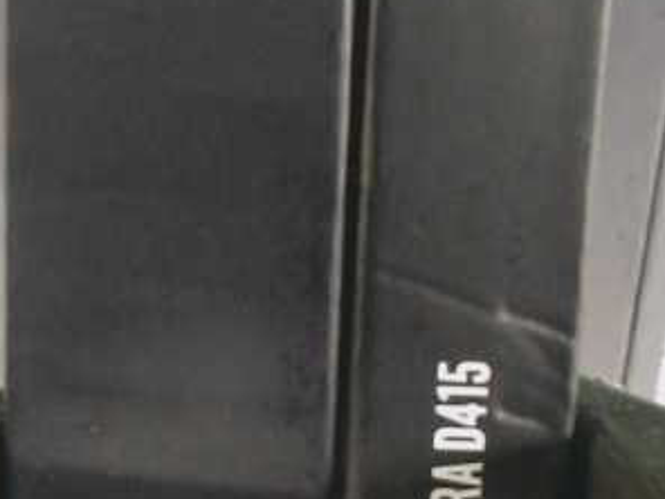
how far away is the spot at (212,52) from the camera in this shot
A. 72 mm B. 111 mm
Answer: B. 111 mm
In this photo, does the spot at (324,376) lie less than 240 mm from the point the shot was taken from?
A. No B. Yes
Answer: B. Yes
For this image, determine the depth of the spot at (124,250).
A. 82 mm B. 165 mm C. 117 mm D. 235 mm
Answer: C. 117 mm
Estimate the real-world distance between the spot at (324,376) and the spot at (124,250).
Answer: 19 mm.
